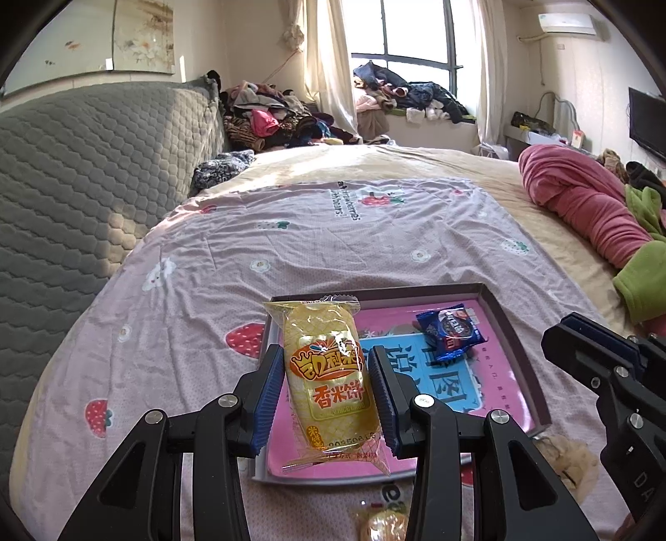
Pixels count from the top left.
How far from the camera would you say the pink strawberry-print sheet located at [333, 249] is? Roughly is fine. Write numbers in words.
Forty-four centimetres
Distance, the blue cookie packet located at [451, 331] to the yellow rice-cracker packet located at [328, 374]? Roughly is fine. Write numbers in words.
Twenty-two centimetres
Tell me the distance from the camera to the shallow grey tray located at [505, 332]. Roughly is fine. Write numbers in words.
Twenty-seven centimetres
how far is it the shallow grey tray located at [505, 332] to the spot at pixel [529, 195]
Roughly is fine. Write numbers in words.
Seventy-five centimetres
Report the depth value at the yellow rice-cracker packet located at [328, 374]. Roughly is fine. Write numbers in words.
Eleven centimetres
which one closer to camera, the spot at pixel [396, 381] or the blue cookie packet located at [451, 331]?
The spot at pixel [396, 381]
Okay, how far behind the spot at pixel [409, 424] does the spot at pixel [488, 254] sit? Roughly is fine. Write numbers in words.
Thirty-four centimetres
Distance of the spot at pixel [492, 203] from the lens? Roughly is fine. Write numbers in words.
Sixty centimetres
